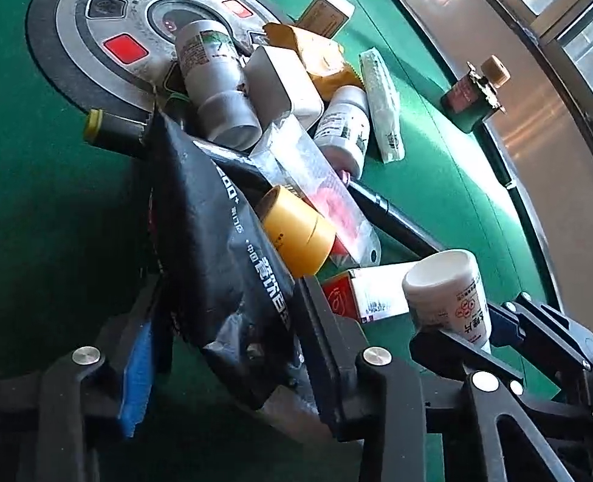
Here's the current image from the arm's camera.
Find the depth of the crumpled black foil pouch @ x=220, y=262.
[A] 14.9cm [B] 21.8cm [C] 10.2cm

C

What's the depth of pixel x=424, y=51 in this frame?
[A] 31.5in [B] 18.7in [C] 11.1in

B

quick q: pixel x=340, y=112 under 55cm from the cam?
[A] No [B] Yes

B

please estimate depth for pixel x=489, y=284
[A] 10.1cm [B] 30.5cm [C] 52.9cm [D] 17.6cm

B

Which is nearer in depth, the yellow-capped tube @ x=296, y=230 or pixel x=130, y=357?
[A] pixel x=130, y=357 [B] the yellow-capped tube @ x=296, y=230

A

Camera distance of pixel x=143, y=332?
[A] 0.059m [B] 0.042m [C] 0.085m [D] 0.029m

C

